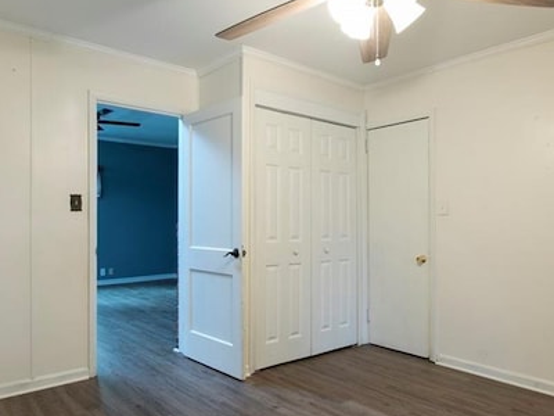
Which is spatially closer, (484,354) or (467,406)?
(467,406)

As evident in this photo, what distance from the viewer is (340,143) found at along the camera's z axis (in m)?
4.00

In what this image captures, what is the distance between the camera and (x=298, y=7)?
1986mm

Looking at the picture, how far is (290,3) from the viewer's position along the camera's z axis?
6.32ft

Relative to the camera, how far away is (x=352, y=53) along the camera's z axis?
11.0ft

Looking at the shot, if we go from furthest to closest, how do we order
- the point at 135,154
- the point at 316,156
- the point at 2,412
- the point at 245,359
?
the point at 135,154
the point at 316,156
the point at 245,359
the point at 2,412

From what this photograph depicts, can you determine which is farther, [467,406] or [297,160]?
[297,160]

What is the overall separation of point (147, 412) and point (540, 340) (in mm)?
2748

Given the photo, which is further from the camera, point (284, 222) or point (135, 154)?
point (135, 154)

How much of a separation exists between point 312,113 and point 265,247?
126cm

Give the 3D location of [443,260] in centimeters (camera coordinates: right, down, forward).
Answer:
(139, 44, 358)

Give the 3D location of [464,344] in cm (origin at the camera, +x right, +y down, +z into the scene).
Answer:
(150, 110, 344)

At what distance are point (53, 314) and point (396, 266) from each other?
2.90m

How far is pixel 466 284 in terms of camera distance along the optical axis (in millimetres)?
3457

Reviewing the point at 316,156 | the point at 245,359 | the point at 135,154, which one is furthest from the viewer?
the point at 135,154

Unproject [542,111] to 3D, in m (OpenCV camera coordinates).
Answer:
(1.87, -0.68, 3.10)

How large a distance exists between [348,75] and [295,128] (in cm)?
76

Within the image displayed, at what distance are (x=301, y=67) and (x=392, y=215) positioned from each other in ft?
5.17

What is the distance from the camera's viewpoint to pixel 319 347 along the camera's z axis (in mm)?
3753

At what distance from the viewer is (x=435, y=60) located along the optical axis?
3.54m

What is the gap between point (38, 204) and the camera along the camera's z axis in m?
2.89

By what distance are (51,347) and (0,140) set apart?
1495mm

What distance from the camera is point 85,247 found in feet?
10.2
